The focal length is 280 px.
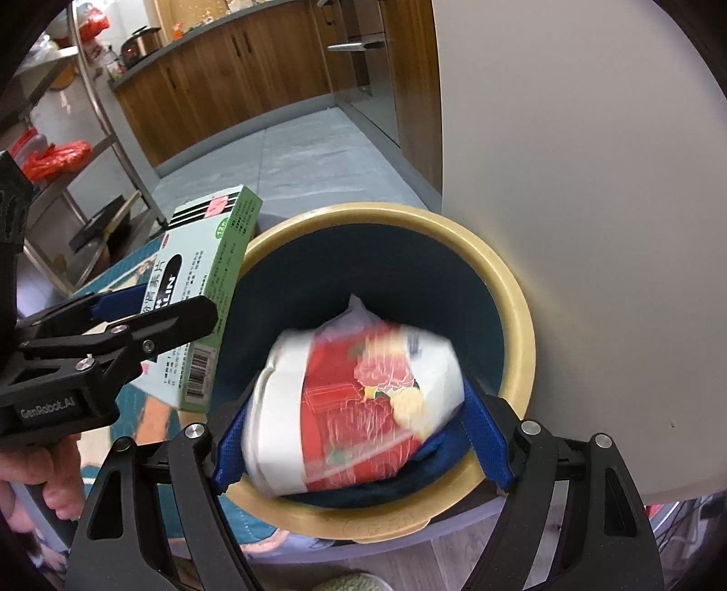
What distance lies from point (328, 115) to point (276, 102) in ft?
1.081

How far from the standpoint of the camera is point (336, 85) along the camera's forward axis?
109.7 centimetres

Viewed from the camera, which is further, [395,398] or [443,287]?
[443,287]

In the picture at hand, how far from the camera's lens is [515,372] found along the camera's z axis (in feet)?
0.449

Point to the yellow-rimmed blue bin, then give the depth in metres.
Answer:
(514, 295), 0.161 metres

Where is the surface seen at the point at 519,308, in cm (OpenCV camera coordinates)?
(9.5, 0.5, 15.5)

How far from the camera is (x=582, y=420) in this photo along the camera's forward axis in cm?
12.3

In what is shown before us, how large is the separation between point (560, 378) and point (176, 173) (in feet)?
6.134

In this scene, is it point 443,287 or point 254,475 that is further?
point 443,287

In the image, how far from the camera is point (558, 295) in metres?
0.134

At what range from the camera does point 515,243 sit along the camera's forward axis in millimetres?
164

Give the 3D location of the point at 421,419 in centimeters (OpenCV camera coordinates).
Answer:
(1.9, 4.1, 8.9)

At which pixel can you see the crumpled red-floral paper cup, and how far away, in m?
(355, 409), 0.090 m

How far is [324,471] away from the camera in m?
0.084

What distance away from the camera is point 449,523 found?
0.268m

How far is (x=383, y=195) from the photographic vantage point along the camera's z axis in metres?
0.699

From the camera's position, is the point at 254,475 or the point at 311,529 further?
the point at 311,529

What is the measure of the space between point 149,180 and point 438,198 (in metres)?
1.707

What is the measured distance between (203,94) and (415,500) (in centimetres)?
179.0
